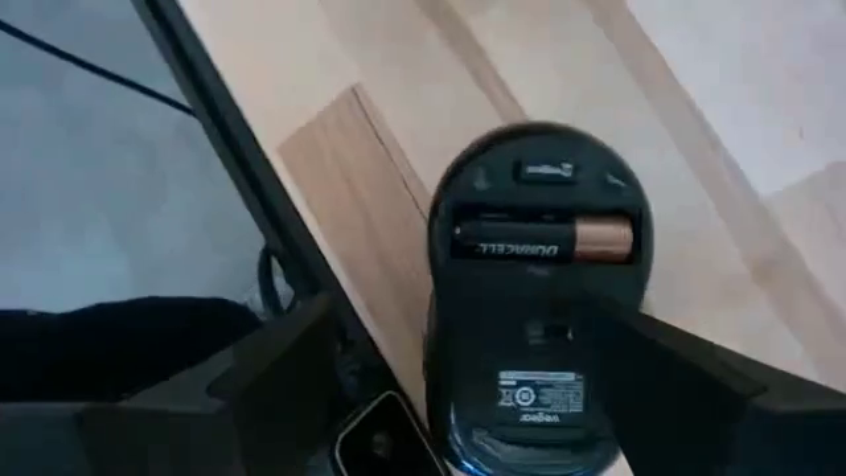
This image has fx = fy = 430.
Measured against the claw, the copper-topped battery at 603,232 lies right.
